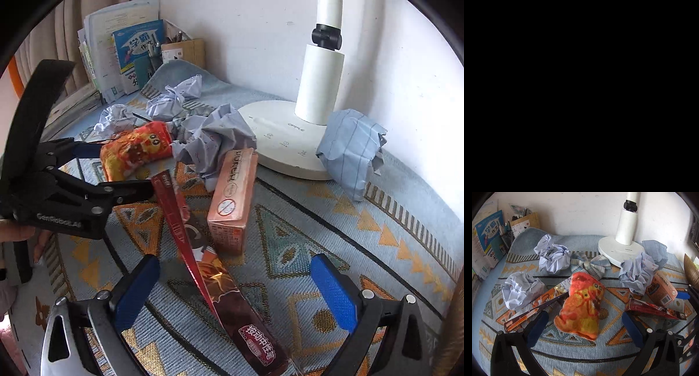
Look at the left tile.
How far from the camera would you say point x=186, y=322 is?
That's 9.6cm.

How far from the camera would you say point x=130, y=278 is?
That's 7.7cm.

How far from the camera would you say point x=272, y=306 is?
That's 10.2cm.

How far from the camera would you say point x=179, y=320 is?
That's 9.6cm.

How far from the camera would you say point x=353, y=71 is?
That's 21.3cm.

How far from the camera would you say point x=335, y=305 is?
That's 7.1cm.

